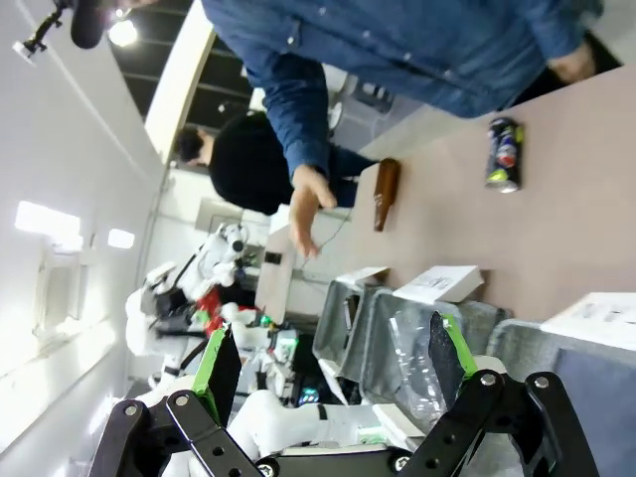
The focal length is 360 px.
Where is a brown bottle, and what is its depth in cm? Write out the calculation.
Pixel: (388, 181)
Endpoints: (378, 231), (391, 159)
Size in pixels = sqrt((391 - 378)^2 + (231 - 159)^2) = 73 px
Real size ≈ 19.3 cm
Depth = focal length * real size / size in pixels = 360 * 19.3 / 73 = 95.2 cm
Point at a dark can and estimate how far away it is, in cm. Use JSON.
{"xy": [507, 131], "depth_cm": 48.7}
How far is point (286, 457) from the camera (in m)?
0.08
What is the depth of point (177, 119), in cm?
500.6
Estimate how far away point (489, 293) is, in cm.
52.6
